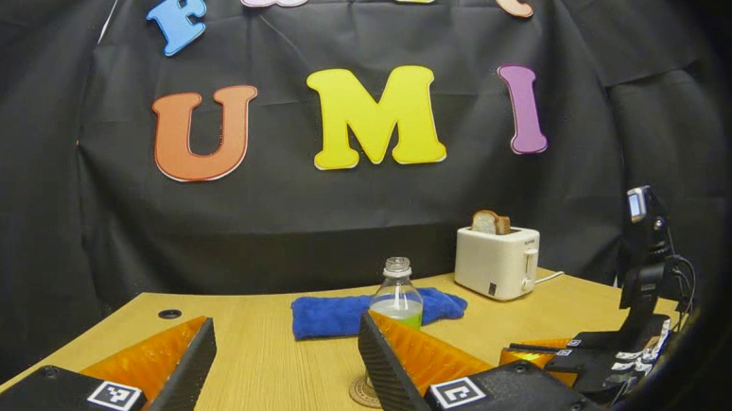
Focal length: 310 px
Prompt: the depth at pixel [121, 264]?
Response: Roughly 57.0 centimeters.

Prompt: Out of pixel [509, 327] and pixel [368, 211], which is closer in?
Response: Closer: pixel [509, 327]

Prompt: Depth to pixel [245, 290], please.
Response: 65.8 centimeters or so.

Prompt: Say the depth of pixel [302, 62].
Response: About 64.7 centimeters.

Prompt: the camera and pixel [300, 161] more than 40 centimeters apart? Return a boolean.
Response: True

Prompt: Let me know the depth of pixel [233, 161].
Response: Depth: 62.7 centimeters.

